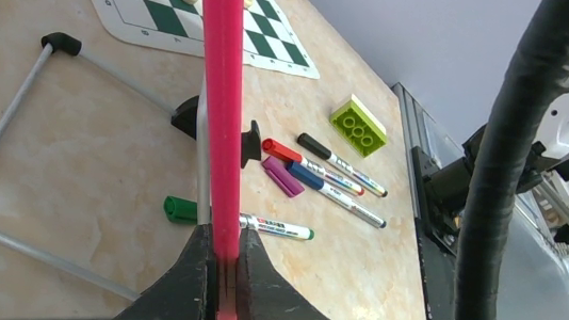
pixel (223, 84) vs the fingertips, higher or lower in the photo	Higher.
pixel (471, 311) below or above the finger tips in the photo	Below.
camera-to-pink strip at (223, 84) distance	0.08 m.
